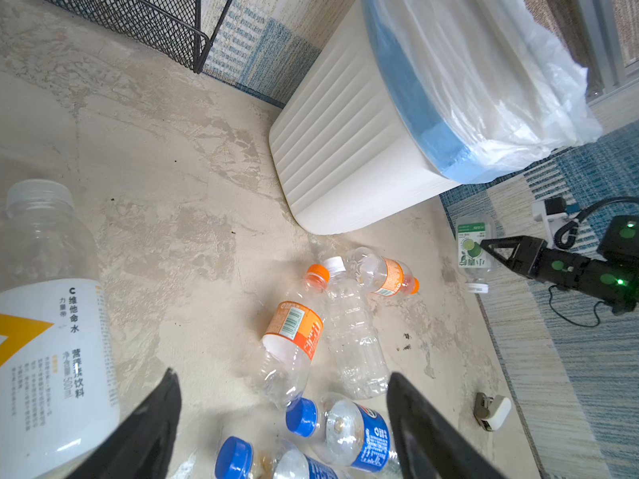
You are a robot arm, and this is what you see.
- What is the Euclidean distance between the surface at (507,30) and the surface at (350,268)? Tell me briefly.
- roughly 11.4 inches
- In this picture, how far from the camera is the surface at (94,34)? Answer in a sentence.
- That's 11.2 inches.
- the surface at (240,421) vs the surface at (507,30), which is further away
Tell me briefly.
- The surface at (240,421), by depth.
